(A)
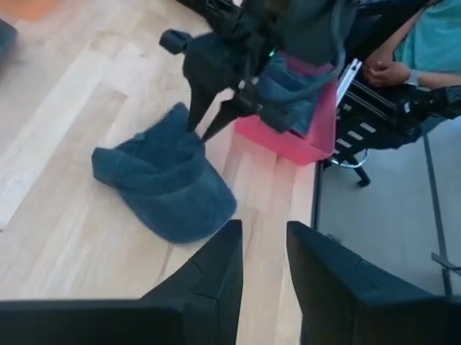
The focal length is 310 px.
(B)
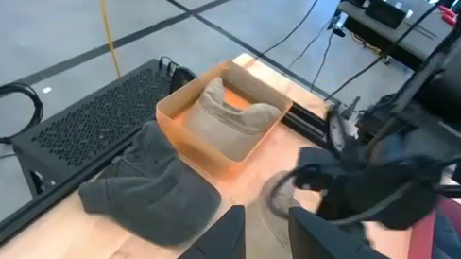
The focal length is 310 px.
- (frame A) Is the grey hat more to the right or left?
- left
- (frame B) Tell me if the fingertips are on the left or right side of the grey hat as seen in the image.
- right
